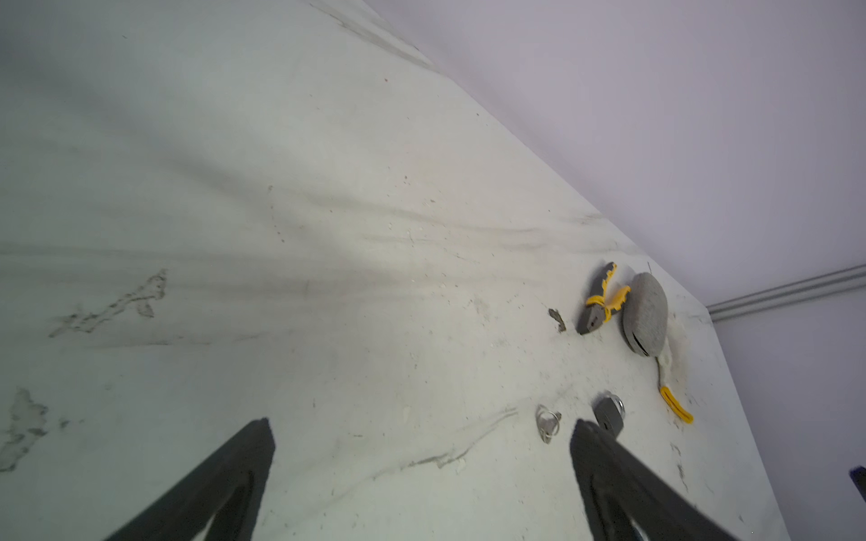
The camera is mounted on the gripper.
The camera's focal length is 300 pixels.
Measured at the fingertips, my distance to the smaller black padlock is 33 centimeters.
